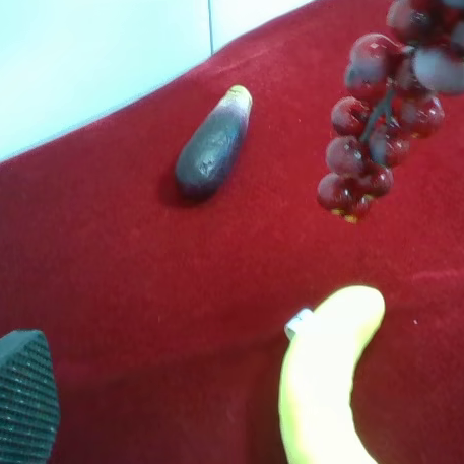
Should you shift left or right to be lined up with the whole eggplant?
left
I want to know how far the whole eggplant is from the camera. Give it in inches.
20.9 inches
